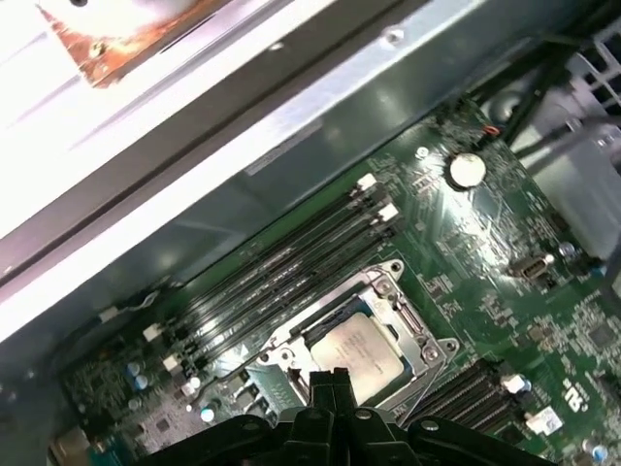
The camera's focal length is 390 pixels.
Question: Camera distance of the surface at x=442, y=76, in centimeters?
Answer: 17

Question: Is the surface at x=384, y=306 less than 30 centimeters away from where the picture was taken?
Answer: Yes.

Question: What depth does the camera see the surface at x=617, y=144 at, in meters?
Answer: 0.23

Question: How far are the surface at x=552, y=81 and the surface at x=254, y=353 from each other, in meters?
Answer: 0.24

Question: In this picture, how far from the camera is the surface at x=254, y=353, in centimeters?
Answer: 23

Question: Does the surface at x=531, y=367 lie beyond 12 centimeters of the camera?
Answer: Yes.

